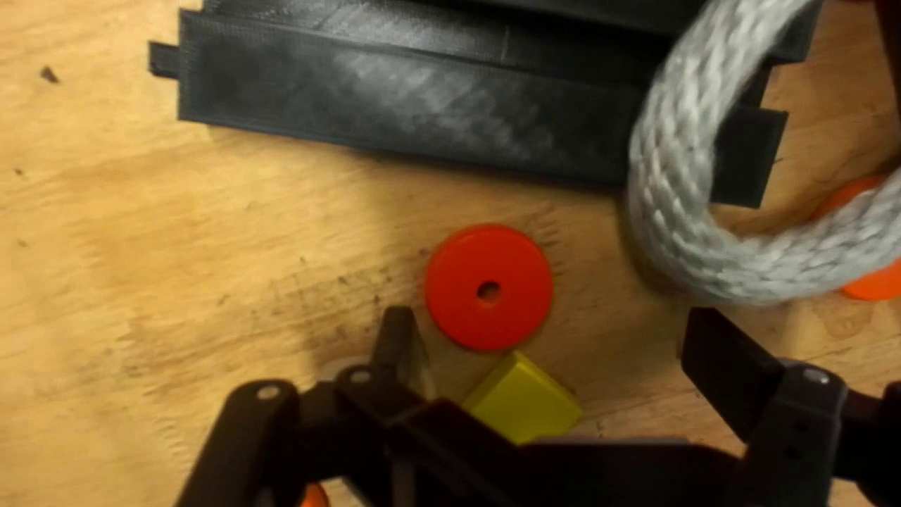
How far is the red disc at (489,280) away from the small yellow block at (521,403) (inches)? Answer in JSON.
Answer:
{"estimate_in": 1.6}
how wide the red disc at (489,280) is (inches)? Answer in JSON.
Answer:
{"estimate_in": 1.4}
